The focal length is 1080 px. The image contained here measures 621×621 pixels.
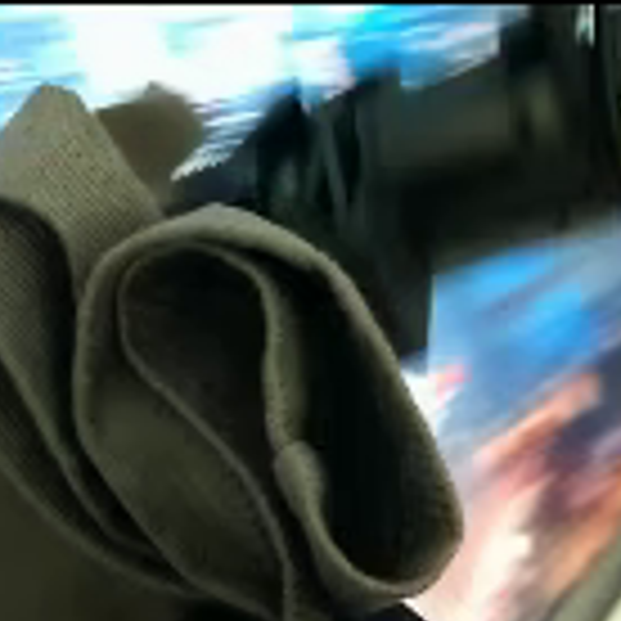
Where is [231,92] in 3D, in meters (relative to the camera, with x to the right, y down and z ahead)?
(-0.037, -0.101, 0.513)

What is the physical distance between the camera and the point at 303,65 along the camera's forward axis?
55.0cm

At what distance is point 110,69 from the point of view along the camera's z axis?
47.0 centimetres

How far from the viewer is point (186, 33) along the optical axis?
50.6cm

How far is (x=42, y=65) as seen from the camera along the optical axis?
1.471 feet

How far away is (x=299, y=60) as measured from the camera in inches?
21.62

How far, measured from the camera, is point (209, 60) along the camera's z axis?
1.672 ft

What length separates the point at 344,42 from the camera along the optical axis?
1.886 ft

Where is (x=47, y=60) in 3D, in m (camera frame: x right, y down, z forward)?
(-0.108, -0.103, 0.450)

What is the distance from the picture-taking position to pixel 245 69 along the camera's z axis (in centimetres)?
52.3

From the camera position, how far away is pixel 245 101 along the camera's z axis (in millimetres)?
516

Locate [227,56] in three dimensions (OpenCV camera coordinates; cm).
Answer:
(-3.9, -11.9, 51.8)
